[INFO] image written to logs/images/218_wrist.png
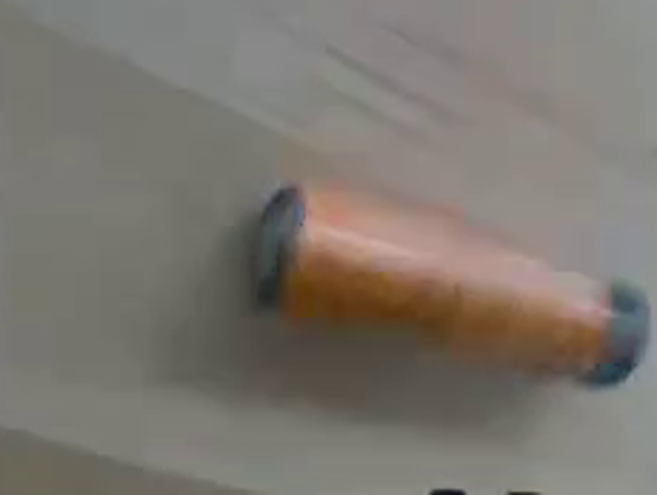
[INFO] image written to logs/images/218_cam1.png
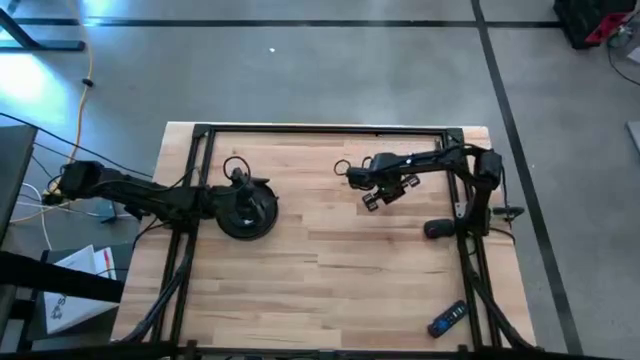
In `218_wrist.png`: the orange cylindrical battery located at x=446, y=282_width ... 1.6 cm.
